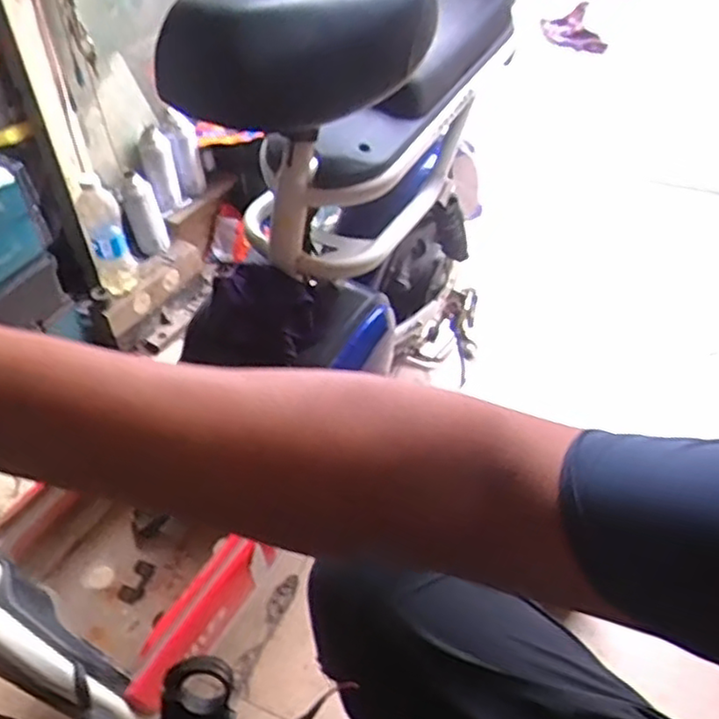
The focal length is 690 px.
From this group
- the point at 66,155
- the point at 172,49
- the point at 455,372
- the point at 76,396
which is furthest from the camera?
the point at 455,372

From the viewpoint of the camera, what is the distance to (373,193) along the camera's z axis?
787 millimetres

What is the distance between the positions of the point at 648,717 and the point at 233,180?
1.270m

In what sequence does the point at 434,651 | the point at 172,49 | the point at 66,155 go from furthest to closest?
1. the point at 66,155
2. the point at 172,49
3. the point at 434,651

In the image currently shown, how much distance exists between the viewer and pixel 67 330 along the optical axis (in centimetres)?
124.2

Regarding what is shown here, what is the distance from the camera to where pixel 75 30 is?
1.054 metres

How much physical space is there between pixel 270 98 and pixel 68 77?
0.665 m

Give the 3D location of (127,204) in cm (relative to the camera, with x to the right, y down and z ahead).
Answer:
(-43.4, -28.9, 128.4)

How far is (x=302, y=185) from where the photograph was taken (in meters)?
0.747

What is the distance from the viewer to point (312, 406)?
311 mm

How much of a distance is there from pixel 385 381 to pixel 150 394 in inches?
4.31

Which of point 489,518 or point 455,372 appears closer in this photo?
point 489,518

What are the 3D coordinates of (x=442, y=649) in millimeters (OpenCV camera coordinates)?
(61, 213, 503)

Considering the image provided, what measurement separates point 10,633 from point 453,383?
0.977 metres

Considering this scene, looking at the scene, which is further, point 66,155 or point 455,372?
point 455,372

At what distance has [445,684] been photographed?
49.8 cm

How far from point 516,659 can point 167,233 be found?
109.0cm

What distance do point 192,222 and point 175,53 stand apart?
2.866ft

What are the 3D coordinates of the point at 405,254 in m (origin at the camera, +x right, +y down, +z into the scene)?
(0.072, -0.166, 1.084)

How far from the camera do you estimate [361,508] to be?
322mm

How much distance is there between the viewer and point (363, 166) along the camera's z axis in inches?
29.78

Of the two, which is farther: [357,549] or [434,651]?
[434,651]

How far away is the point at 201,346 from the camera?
2.640 ft
